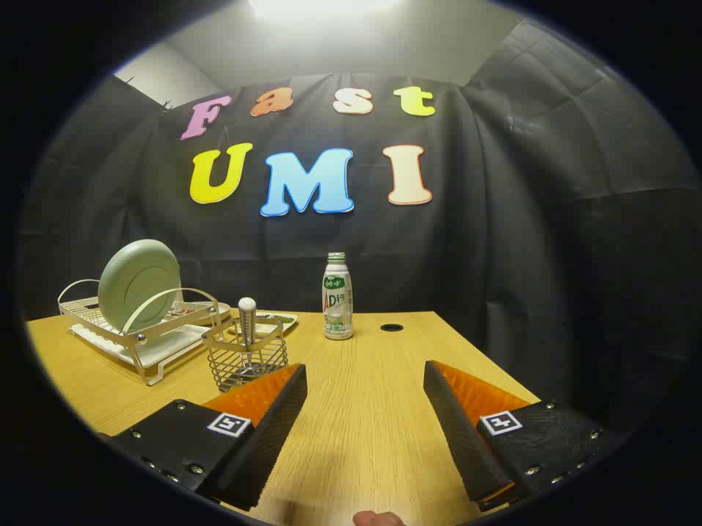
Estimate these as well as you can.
What's the z-distance of the spoon seen at (246, 321) from the camera, in mm? Number only.
178
From this vantage point, how far off is the bottle seen at (338, 296), in mm? Number only.
470
Any idea how far the spoon seen at (246, 321) is from the bottle seen at (338, 296), in mm? Number only.
299
From the camera's point of view, is the point at (178, 185) or the point at (175, 337) farther away?
point at (178, 185)
whats closer to the camera the point at (355, 341) or the point at (391, 294)
point at (355, 341)
Not the pixel distance, the real one: how far is the point at (178, 185) from the point at (391, 294), in mm? Number only.
1095
What depth does the camera see the point at (525, 362) at, in mm? Number only.
531
How much distance separates the camera from the point at (525, 357), in mm? Number only.
537
